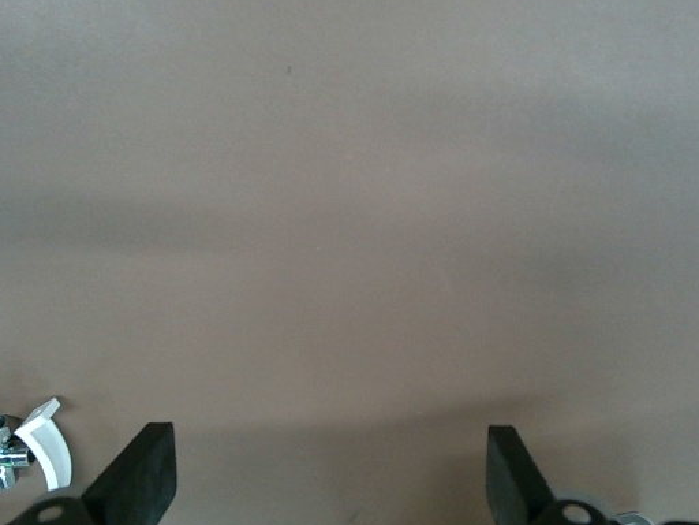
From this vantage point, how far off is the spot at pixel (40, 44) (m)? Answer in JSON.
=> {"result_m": 0.327}
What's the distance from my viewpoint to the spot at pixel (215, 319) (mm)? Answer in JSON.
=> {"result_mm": 402}
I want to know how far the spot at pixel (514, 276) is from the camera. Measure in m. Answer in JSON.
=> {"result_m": 0.405}
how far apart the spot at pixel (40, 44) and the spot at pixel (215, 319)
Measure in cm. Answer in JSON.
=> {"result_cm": 21.2}
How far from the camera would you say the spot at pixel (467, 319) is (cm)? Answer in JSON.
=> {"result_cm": 41.6}
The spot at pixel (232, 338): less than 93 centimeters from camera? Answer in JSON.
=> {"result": true}
